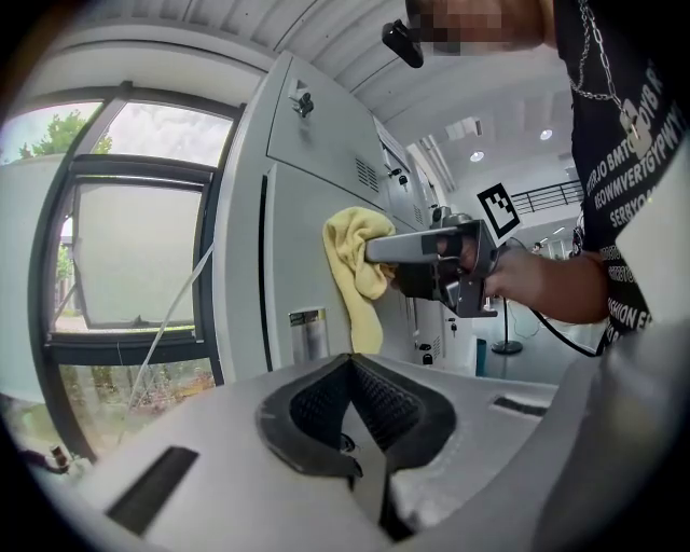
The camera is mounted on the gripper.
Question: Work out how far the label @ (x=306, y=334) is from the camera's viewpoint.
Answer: 14.1 centimeters.

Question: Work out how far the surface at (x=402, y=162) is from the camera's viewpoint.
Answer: 50.9 centimeters.

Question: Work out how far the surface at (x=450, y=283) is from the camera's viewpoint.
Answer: 17.5 centimeters.

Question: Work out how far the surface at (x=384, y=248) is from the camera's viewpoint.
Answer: 16.3 centimeters.

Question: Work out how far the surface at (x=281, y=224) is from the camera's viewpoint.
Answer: 14.2 centimeters.

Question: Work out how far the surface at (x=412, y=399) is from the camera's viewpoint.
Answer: 5.3 centimeters.

